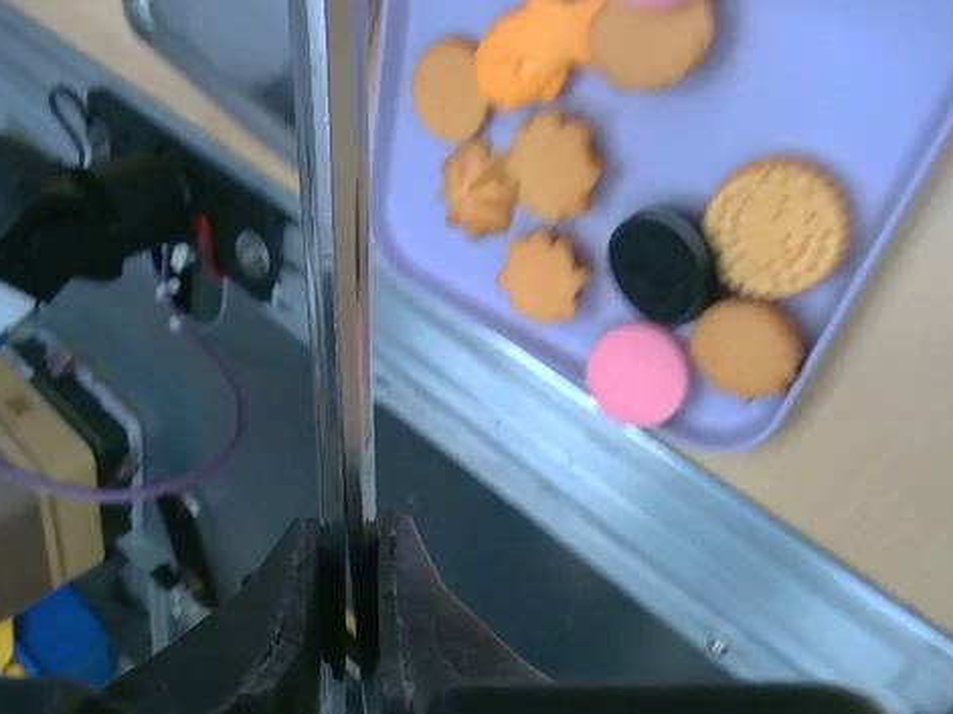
If this photo were rotated 180 degrees, would the black round at (660, 259) end up right of centre?

no

Which way does the lilac tray at (854, 47) travel if it's shoved inward, toward the photo's middle, right or left?

left

If you swept your eyes up from the bottom edge of the picture, which of the black round at (660, 259) or the pink round at (638, 375) would you come to first?

the pink round

Coming at the black round at (660, 259) from the side opposite the gripper: is that from the right or left in the image?

right

